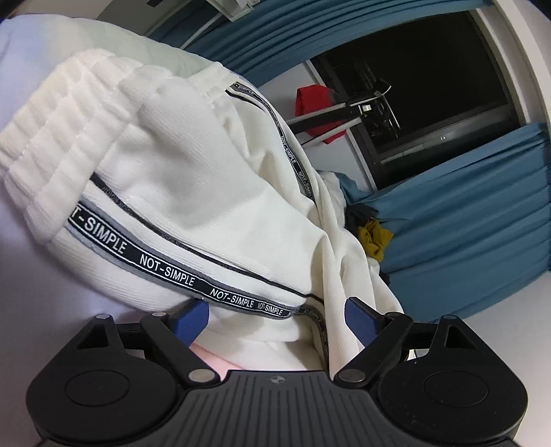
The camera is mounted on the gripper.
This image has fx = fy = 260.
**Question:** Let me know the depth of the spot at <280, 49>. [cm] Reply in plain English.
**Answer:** The spot at <280, 49> has a depth from the camera of 127.1cm.

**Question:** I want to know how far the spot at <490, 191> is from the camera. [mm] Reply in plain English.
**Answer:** The estimated depth of the spot at <490, 191> from the camera is 1344mm.

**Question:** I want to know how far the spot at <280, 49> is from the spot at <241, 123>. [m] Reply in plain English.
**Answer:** The Euclidean distance from the spot at <280, 49> to the spot at <241, 123> measures 1.459m.

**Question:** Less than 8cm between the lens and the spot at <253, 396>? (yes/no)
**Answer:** Yes

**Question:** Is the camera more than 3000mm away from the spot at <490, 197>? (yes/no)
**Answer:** No

